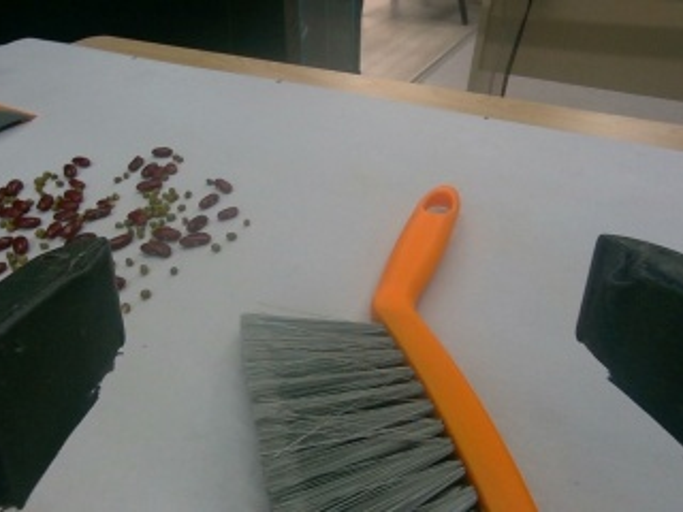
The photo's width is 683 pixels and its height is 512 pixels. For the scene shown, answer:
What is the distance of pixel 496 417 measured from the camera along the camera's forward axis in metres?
0.181

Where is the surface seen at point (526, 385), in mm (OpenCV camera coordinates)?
(74, 52, 192)

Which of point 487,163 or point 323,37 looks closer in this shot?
point 487,163

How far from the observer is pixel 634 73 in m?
1.281

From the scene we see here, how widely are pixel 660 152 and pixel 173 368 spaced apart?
1.173ft

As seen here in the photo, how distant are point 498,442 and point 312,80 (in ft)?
1.460

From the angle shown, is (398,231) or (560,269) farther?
(398,231)

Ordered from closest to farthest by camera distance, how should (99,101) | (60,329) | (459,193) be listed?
(60,329), (459,193), (99,101)

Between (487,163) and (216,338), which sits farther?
(487,163)

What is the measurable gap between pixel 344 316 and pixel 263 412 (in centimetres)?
6.5

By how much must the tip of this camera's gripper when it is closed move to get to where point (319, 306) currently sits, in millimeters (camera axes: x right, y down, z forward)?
(-13, 18, 111)

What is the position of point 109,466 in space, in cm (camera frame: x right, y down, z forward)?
(-8.4, 7.6, 16.2)

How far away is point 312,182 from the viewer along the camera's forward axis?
12.26 inches

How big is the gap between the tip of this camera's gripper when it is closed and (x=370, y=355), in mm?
80

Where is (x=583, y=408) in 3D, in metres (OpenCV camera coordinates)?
(0.093, 0.059, 0.184)

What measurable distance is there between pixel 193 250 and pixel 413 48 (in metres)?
2.819

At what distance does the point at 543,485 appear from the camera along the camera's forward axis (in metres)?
0.161

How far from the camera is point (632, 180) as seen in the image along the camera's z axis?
1.030ft

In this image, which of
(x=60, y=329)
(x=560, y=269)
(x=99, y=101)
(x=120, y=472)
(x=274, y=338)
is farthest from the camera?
(x=99, y=101)

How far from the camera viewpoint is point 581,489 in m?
0.160

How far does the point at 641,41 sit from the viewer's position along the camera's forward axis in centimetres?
122.9

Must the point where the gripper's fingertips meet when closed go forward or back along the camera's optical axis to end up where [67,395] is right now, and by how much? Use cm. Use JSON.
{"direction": "back", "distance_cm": 4.6}

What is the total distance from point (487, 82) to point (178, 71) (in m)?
1.224

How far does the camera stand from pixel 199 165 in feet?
1.084

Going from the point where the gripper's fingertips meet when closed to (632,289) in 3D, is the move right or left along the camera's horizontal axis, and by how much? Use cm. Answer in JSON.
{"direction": "right", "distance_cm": 4.2}

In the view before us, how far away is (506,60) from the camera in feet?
4.633

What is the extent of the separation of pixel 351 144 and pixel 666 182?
21.2cm
